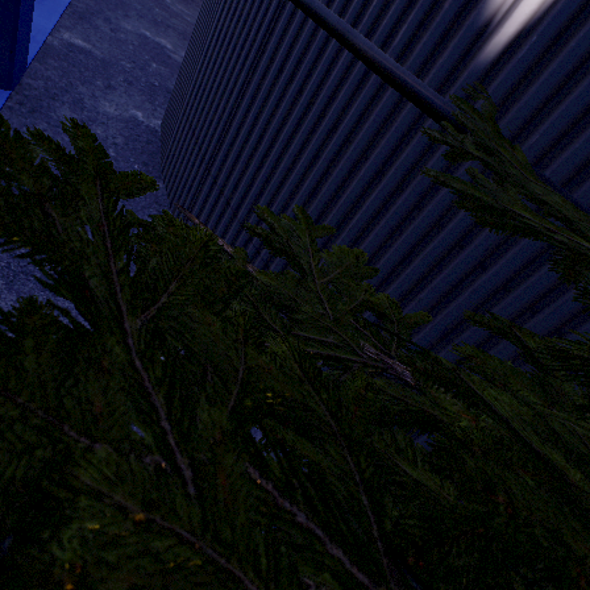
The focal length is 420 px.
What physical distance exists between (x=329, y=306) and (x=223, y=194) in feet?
8.69

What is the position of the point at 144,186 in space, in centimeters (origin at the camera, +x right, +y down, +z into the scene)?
(-38, -27, 103)

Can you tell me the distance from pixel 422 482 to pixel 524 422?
1.33ft

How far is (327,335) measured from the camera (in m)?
1.98

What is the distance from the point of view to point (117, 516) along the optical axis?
1.35 feet

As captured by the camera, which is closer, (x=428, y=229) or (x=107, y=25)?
(x=428, y=229)

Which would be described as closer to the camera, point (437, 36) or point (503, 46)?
point (503, 46)

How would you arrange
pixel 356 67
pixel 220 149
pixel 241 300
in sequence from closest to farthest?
pixel 241 300 < pixel 356 67 < pixel 220 149

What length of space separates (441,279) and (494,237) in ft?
1.33

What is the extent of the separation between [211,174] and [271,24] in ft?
4.98

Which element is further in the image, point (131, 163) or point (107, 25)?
point (107, 25)

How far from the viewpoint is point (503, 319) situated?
2540mm

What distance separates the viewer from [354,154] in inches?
124

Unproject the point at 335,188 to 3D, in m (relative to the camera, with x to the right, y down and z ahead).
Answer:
(0.30, -0.82, 3.31)

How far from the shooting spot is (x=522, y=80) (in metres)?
2.44

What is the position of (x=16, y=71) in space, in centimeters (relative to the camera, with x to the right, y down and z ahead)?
(-373, -298, 538)

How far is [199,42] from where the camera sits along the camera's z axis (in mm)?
5458

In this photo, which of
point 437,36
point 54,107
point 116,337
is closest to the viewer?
point 116,337

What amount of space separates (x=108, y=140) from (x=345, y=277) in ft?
16.3

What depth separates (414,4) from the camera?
2777 millimetres

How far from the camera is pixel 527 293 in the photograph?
2.58 m

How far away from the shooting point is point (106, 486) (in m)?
0.43

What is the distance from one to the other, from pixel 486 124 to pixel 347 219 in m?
1.16
